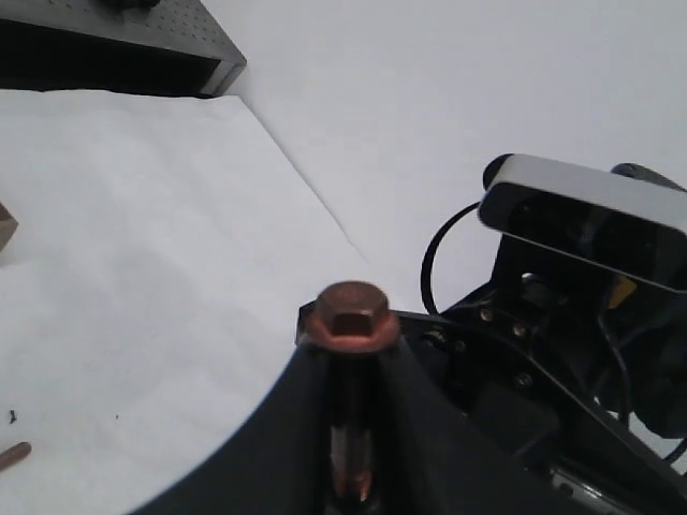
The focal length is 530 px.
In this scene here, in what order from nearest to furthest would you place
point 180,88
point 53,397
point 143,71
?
point 53,397, point 143,71, point 180,88

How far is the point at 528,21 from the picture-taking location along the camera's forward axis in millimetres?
682

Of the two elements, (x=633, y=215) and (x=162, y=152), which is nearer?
(x=633, y=215)

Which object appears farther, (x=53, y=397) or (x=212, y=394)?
(x=212, y=394)

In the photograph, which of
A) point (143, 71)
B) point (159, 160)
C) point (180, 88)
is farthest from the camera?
point (180, 88)

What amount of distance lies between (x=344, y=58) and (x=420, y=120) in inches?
6.02

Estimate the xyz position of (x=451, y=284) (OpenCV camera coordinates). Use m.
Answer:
(0.162, 0.077, 0.802)

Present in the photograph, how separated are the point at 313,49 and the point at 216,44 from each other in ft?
0.500

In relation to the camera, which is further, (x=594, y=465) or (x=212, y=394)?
(x=212, y=394)

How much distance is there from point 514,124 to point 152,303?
20.02 inches

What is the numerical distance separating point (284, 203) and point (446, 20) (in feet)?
1.115

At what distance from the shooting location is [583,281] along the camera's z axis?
0.728 ft

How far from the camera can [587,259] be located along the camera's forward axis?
0.207 metres

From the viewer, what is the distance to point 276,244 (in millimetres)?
708

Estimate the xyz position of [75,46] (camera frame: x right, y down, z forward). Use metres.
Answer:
(-0.301, -0.211, 0.601)

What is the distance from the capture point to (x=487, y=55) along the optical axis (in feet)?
2.334

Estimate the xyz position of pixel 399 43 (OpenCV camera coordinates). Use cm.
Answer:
(7.9, -27.3, 76.0)

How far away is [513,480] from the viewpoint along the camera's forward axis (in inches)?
2.57

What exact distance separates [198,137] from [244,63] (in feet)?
0.669

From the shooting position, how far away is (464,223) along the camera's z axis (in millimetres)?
776

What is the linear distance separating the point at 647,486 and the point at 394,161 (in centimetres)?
65.9

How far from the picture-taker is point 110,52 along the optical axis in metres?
0.645

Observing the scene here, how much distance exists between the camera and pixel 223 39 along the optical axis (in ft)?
2.823
